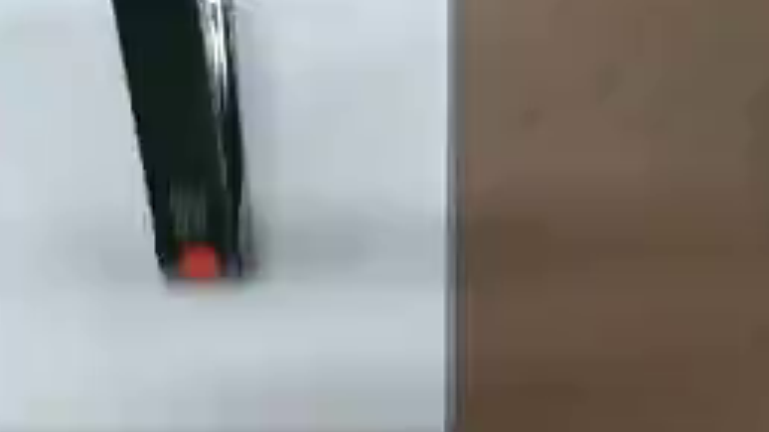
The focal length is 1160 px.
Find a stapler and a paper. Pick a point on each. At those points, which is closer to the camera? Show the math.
Stapler: at (177, 123), depth ≈ 43.3 cm
Paper: at (341, 87), depth ≈ 50.5 cm
Compare the depths: 43.3 < 50.5
Closer: stapler
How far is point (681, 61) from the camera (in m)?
0.501
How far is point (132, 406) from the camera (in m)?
0.527
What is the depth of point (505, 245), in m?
0.513
